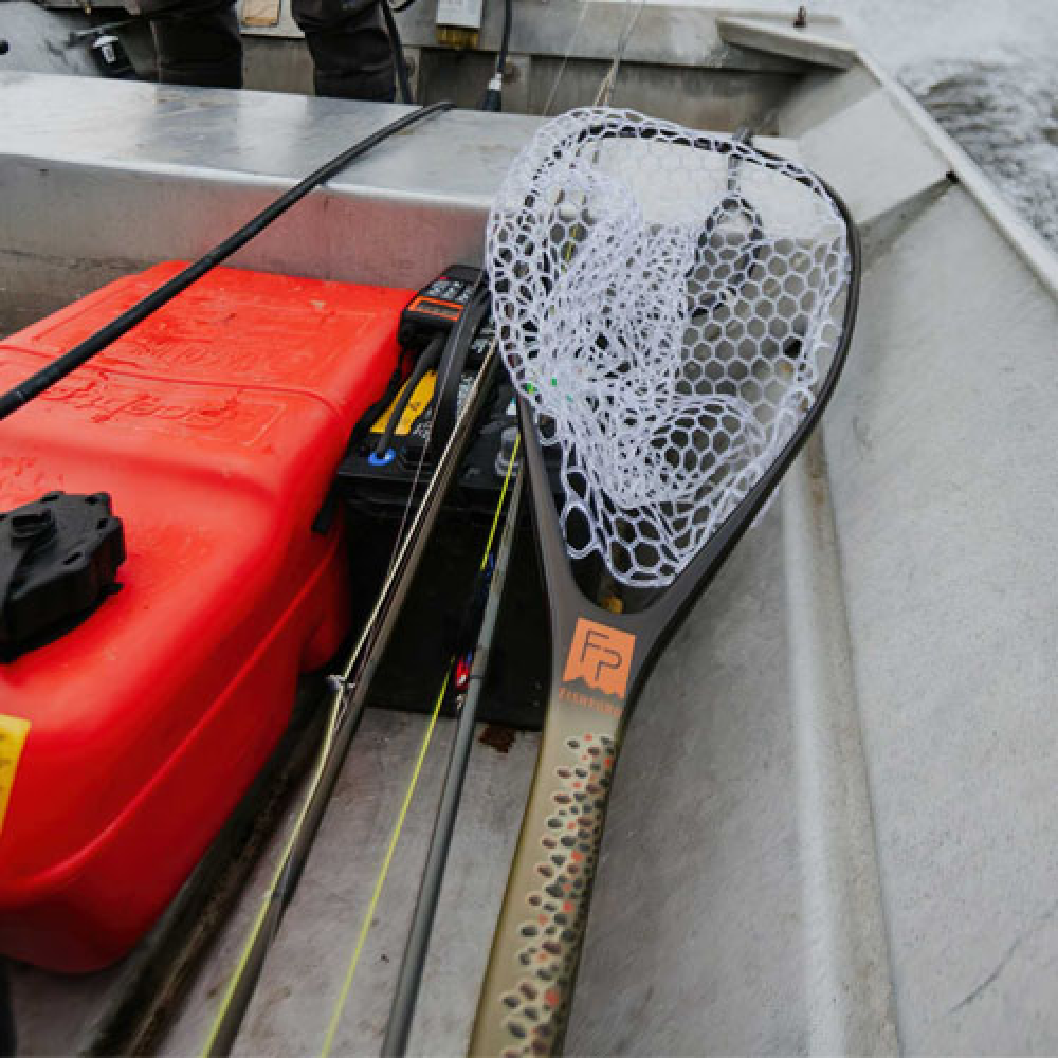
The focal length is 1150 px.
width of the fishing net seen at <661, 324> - 24.5 cm
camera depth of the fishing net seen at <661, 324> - 81.9 cm
